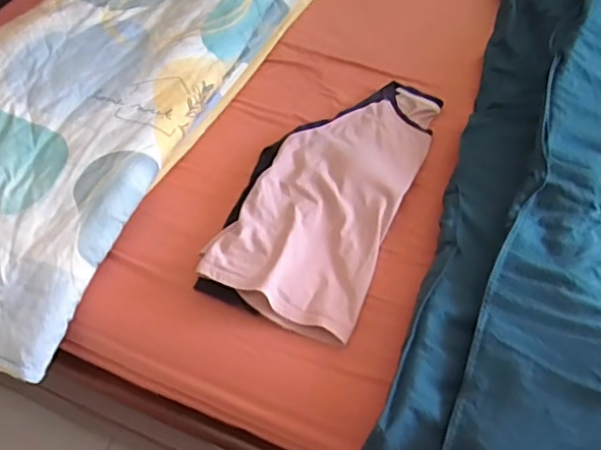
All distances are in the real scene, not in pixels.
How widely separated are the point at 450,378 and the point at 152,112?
63.1cm

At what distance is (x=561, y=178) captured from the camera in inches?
34.65

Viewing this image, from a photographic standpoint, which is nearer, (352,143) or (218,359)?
(218,359)

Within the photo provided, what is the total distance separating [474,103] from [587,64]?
0.200m

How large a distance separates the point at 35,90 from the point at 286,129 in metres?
0.444

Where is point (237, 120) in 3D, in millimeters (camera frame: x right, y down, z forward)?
(-116, -194, 1113)

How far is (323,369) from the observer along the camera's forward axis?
0.819 metres

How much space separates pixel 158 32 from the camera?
114.5 centimetres

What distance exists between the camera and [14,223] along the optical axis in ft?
2.942

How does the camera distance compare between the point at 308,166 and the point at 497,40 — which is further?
the point at 497,40

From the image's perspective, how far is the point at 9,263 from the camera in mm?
873

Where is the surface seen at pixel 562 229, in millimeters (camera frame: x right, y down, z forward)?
(368, 6, 843)

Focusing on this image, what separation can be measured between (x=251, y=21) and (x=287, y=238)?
53.1 centimetres

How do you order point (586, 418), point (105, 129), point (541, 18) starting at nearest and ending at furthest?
point (586, 418)
point (105, 129)
point (541, 18)

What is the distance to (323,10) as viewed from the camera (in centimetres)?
135.1

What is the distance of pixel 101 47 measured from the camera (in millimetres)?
1120

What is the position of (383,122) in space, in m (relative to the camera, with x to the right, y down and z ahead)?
(0.148, -0.182, 1.067)

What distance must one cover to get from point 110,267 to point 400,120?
0.557 m

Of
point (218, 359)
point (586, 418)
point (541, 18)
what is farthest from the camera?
point (541, 18)

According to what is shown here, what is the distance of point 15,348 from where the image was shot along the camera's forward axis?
2.769 ft

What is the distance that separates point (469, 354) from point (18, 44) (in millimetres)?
946

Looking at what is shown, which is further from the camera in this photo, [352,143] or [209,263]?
[352,143]

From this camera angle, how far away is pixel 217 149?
1077mm
